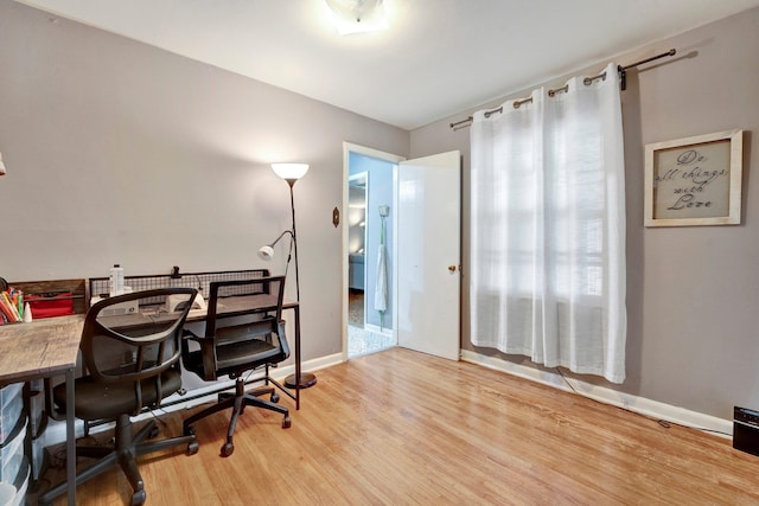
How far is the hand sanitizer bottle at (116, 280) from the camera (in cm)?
194.2
